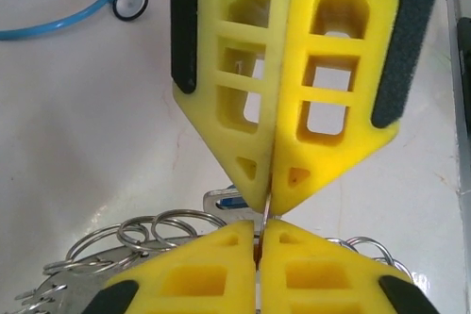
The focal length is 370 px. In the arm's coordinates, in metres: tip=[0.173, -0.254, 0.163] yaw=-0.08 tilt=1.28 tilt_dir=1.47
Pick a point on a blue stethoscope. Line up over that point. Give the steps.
Blue stethoscope: at (129, 4)
Spot straight below the gripper: (258, 240)
Gap right in the image ≈ -0.142 m
Gap up in the image ≈ 0.355 m
Image right, in the arm's axes = (cos(yaw), sin(yaw)) = (cos(-0.08), sin(-0.08)) = (0.997, -0.080)
Image up, in the arm's axes = (-sin(yaw), cos(yaw)) = (0.080, 0.997)
Move = gap right × image right + gap up × image up = -0.142 × (0.997, -0.080) + 0.355 × (0.080, 0.997) = (-0.113, 0.365) m
New position = tip + move = (0.173, -0.254) + (-0.113, 0.365) = (0.060, 0.111) m
Distance to move = √((-0.113)² + 0.365²) = 0.382 m
Lined up to begin with (within 0.02 m)? 0.382 ≥ 0.02, so no
